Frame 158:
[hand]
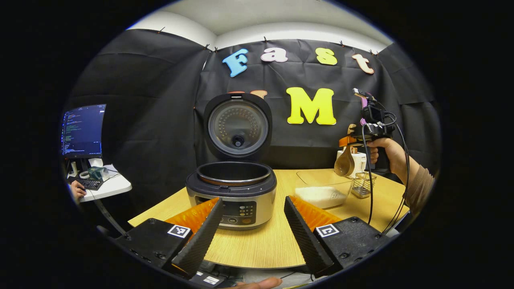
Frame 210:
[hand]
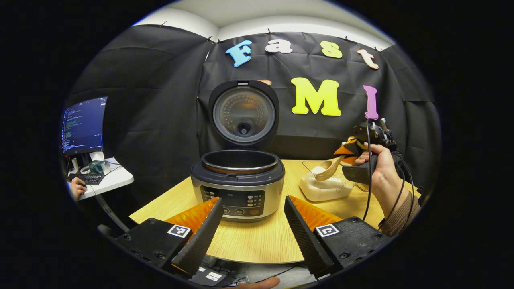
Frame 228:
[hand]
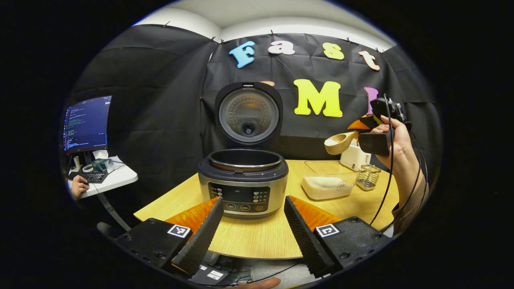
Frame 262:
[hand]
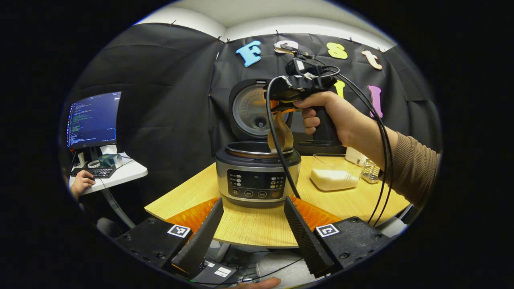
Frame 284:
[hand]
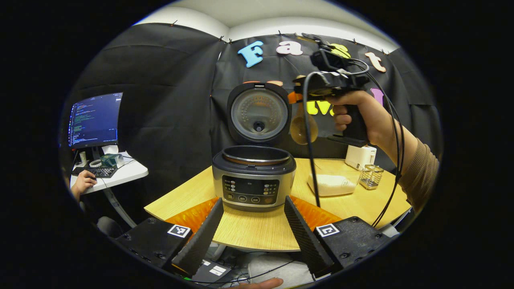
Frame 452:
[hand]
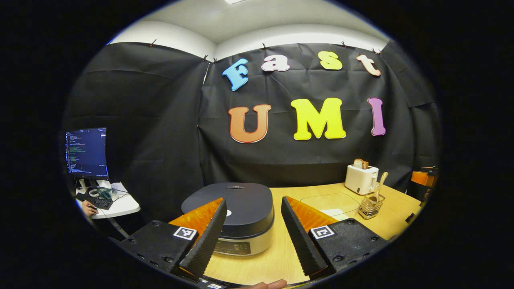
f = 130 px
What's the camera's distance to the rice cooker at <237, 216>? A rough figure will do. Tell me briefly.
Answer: The rice cooker at <237, 216> sits about 8 in away.
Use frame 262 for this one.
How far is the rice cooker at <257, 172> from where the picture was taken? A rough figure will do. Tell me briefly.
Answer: Depth: 10 in.
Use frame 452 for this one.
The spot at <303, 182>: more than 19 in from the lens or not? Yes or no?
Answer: yes
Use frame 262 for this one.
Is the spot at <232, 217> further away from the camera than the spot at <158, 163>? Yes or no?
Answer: no
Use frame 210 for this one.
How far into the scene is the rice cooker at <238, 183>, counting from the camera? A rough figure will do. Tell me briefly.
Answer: It's 8 in away.
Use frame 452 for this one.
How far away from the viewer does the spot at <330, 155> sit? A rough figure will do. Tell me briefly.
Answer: I'd say 27 in.
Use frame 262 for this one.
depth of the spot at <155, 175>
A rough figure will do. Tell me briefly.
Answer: Roughly 28 in.
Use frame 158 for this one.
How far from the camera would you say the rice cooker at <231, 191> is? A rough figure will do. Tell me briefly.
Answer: Roughly 9 in.
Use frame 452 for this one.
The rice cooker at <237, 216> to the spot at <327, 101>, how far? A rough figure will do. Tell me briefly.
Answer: My estimate is 32 in.
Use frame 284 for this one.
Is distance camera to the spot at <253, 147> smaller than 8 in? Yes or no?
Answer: no
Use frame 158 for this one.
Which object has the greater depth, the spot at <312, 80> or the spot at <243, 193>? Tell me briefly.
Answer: The spot at <312, 80> sits farther back.
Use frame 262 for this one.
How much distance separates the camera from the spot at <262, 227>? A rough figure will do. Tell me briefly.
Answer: Depth: 9 in.
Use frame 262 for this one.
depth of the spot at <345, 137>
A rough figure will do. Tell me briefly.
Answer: It's roughly 6 in from the lens.
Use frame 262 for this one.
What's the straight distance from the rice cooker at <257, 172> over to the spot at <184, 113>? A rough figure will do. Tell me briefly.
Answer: They're about 33 in apart.
